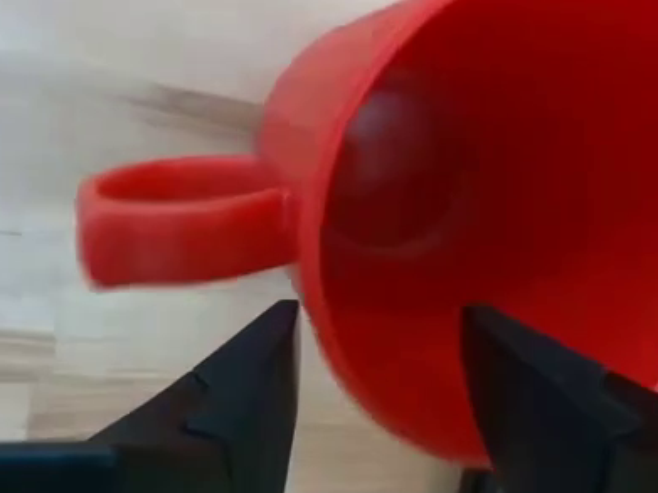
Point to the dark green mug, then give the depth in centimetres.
I don't see any dark green mug in this image.
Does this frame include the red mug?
Yes.
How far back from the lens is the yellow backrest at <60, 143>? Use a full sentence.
No yellow backrest in view, so I can't say.
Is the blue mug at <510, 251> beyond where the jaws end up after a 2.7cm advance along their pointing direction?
I can't spot any blue mug.
